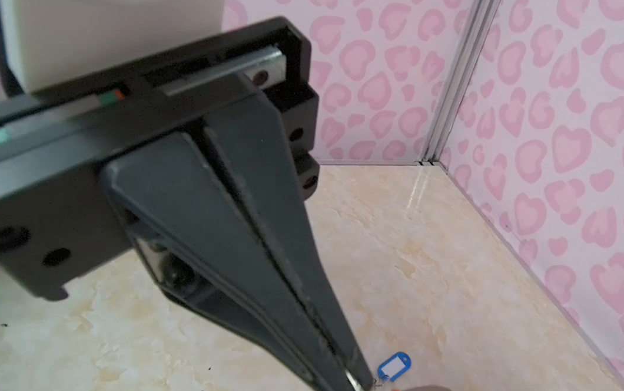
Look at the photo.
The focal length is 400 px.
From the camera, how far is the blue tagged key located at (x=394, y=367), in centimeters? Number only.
44.3
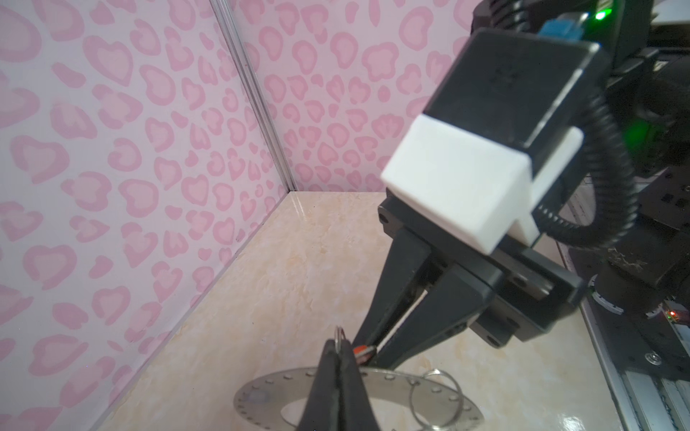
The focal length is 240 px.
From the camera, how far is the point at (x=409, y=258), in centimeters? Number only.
12.7
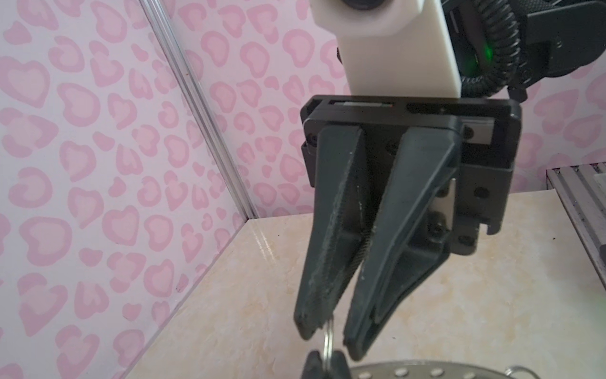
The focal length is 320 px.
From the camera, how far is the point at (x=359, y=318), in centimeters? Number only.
10.1
